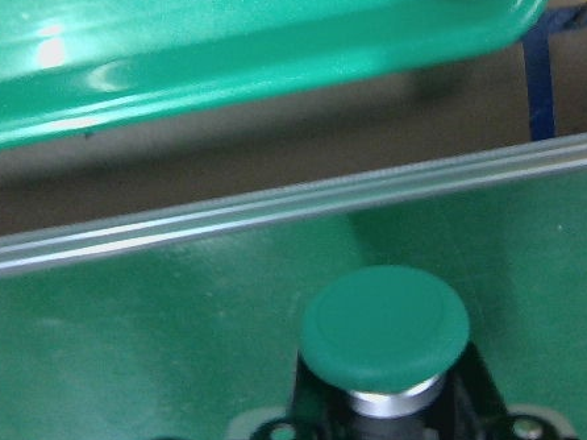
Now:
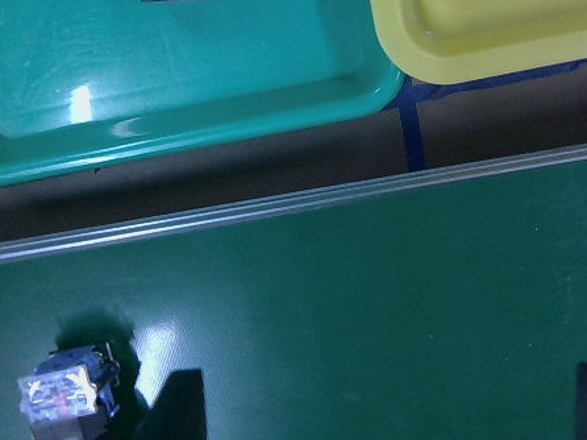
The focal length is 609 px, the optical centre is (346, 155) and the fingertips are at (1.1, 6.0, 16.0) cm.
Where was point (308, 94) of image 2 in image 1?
[402, 19]
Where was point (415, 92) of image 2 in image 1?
[548, 20]
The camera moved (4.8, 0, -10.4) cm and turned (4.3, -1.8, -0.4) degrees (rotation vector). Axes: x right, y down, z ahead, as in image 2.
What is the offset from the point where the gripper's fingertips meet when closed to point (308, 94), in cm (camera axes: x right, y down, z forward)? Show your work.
Match in image 1: (402, 19)
Lens distortion: small
Without the rotation = (402, 19) rotated by (-4.3, 1.8, 0.4) degrees = (421, 66)
Shift in x = 421 − 308 = 113 px
Pixels from centre = 421 − 346 = 75 px
Depth = (focal length × move right − pixels from centre × move ahead) ÷ shift = (609 × 4.8 − 75 × (-10.4)) ÷ 113 = (2923.2 − (-780)) ÷ 113 = 3703.2 ÷ 113 = 32.8 cm
Right of the camera = (x − centre x) × depth ÷ focal length = (308 − 346) × 32.8 ÷ 609 = -2.0 cm
Down from the camera = (y − centre y) × depth ÷ focal length = (94 − 155) × 32.8 ÷ 609 = -3.3 cm
Offset = (right, down, depth) − fingertips = (-2.0, -3.3, 32.8) − (1.1, 6.0, 16.0) = (-3.1, -9.3, 16.8) cm
If I closed now, would that point be between the fingertips? no
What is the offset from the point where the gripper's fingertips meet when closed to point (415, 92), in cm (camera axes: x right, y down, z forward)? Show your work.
Match in image 1: (548, 20)
Lens distortion: small
Without the rotation = (548, 20) rotated by (-4.3, 1.8, 0.4) degrees = (567, 68)
Shift in x = 567 − 415 = 152 px
Pixels from centre = 567 − 346 = 221 px
Depth = (focal length × move right − pixels from centre × move ahead) ÷ shift = (609 × 4.8 − 221 × (-10.4)) ÷ 152 = (2923.2 − (-2298.4)) ÷ 152 = 5221.6 ÷ 152 = 34.4 cm
Right of the camera = (x − centre x) × depth ÷ focal length = (415 − 346) × 34.4 ÷ 609 = 3.9 cm
Down from the camera = (y − centre y) × depth ÷ focal length = (92 − 155) × 34.4 ÷ 609 = -3.6 cm
Offset = (right, down, depth) − fingertips = (3.9, -3.6, 34.4) − (1.1, 6.0, 16.0) = (2.8, -9.6, 18.4) cm
If I closed now, would that point be between the fingertips? no
